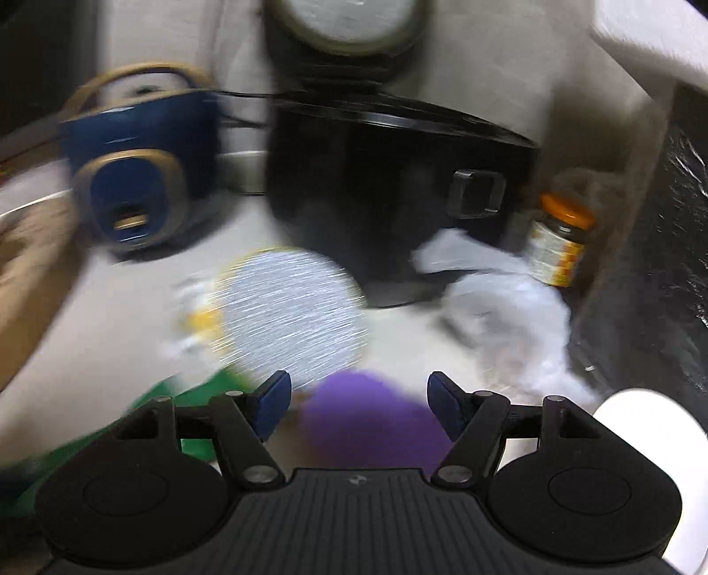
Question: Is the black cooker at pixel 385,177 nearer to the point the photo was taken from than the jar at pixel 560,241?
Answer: Yep

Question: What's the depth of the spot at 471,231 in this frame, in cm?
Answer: Approx. 26.3 centimeters

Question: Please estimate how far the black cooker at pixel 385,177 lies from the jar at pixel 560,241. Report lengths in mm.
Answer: Approx. 197 millimeters

